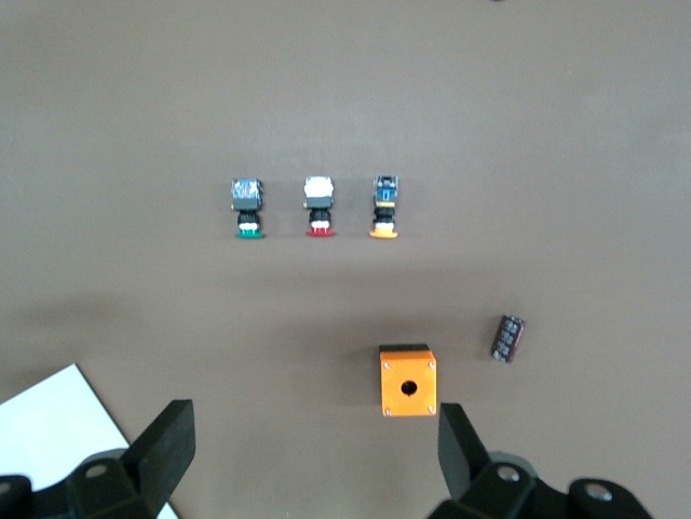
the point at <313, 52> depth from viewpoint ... 0.550 meters.
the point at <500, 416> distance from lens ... 0.625 meters.
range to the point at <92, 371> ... 0.623 meters.
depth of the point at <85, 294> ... 0.606 meters.
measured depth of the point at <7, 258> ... 0.599 meters.
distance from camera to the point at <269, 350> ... 0.615 meters.
